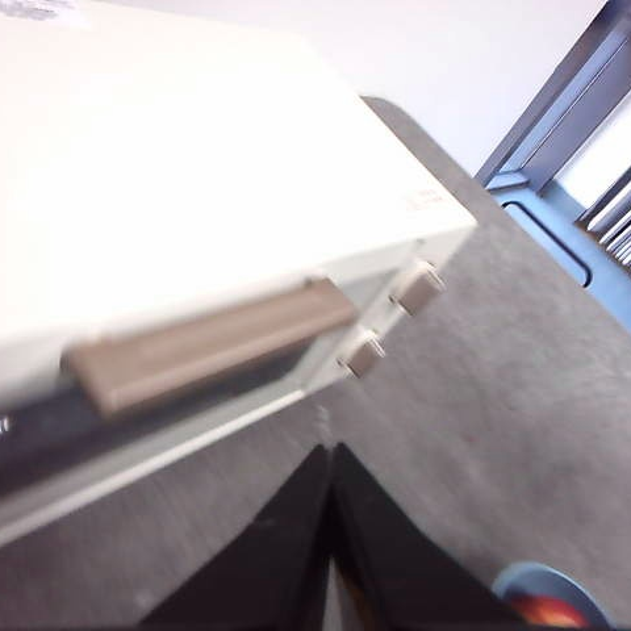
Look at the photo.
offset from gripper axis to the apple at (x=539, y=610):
0.136 meters right / 0.250 meters down
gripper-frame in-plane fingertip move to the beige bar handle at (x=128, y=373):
0.071 meters left / 0.020 meters down
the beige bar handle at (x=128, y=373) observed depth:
0.207 meters
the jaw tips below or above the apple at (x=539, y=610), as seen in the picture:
above
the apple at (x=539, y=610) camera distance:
0.397 meters
